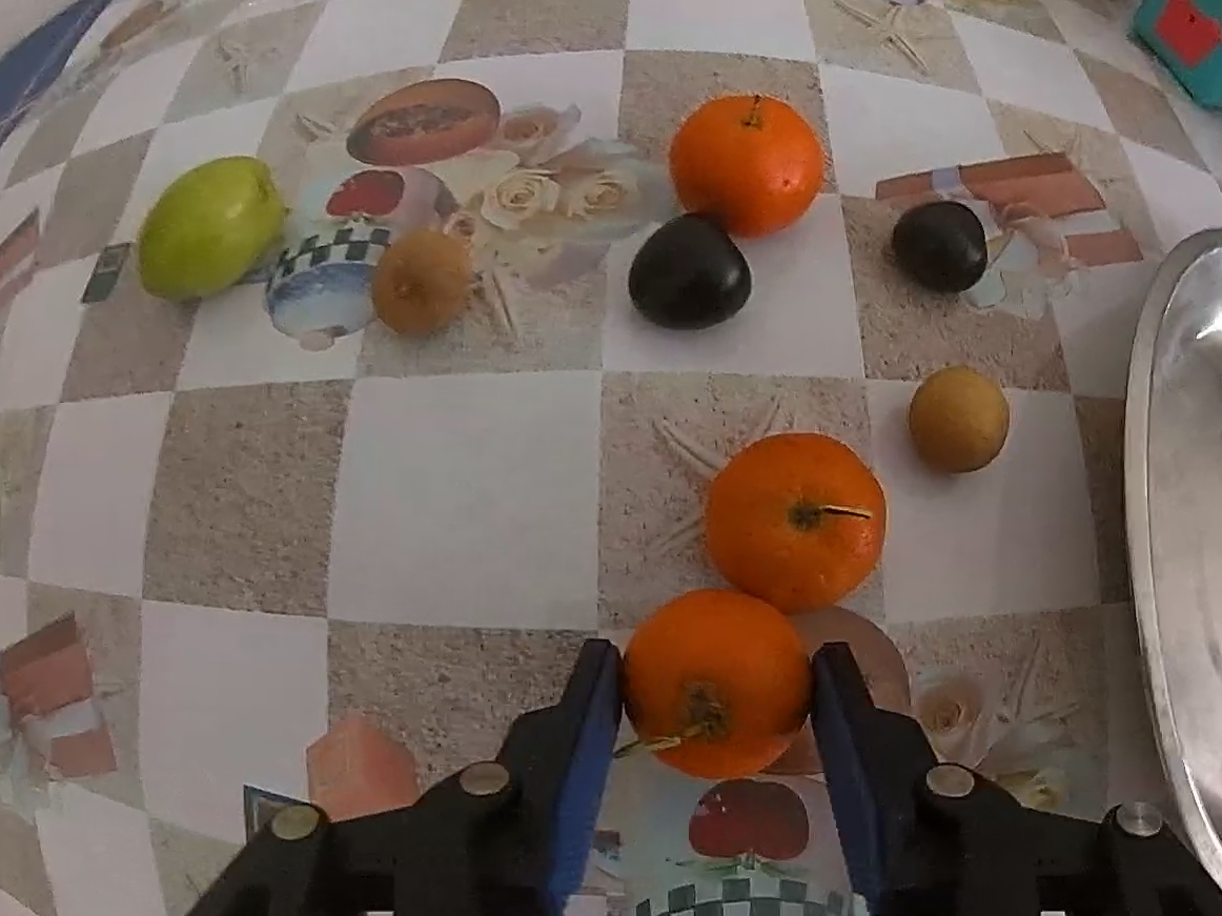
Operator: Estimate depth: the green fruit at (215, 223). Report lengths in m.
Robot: Estimated at 0.127 metres.
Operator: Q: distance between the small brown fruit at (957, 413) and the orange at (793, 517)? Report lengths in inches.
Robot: Roughly 2.0 inches.
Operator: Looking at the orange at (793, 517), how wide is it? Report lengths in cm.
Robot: About 3.6 centimetres.
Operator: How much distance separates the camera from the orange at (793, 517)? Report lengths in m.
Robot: It's 0.122 metres away.
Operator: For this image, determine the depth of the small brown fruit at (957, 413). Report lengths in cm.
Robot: It's roughly 14.0 centimetres from the lens.
